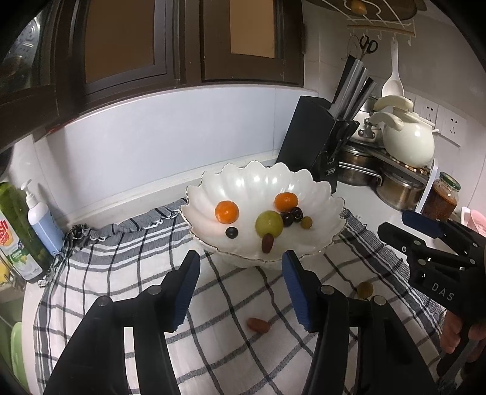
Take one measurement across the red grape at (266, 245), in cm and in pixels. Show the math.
Real size ≈ 3.2 cm
Endpoints: (265, 253), (268, 233)
Apparent size = √((268 - 265)² + (253 - 233)²) = 20 px
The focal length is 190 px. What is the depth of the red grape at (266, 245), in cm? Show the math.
Depth = focal length · real size / apparent size = 190 · 3.2 / 20 = 30.4 cm
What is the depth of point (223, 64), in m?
0.375
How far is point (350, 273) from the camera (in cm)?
25.3
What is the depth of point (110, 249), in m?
0.298
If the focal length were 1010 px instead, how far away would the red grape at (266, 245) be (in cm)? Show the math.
Depth = focal length · real size / apparent size = 1010 · 3.2 / 20 = 161.6 cm
